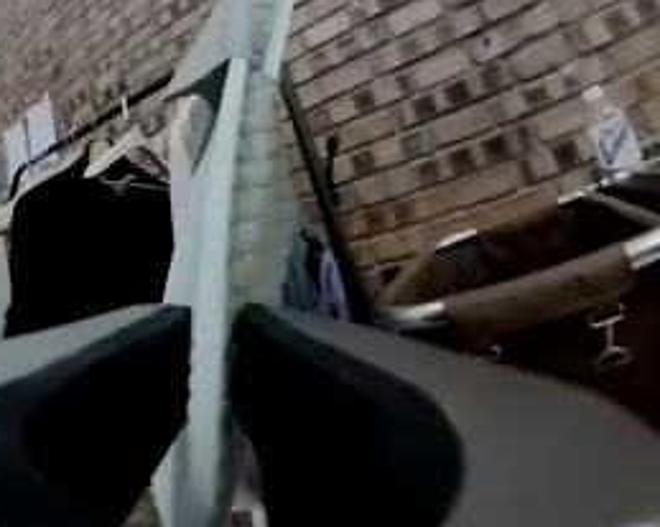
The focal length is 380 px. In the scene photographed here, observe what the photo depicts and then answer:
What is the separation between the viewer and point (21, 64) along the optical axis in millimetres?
1160

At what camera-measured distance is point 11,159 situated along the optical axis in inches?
50.19

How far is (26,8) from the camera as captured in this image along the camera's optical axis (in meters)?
1.091

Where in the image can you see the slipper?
(233,207)

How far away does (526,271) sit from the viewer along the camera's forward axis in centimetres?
70.3

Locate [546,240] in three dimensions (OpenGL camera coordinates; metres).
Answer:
(0.376, 0.020, -0.679)

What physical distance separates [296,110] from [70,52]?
111.0cm

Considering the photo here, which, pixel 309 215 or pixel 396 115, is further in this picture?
pixel 309 215

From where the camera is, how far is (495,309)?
1.099ft

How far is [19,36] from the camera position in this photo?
1142 millimetres

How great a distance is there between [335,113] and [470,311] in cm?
56.9

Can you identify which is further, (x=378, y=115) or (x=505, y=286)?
(x=378, y=115)

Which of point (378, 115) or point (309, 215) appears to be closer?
point (378, 115)

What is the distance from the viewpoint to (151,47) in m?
0.899

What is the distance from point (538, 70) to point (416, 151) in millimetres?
274

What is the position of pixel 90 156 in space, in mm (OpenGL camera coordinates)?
(-517, 207, -708)

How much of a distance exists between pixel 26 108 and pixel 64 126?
0.355 m

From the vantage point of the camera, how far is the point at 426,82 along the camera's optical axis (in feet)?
2.312
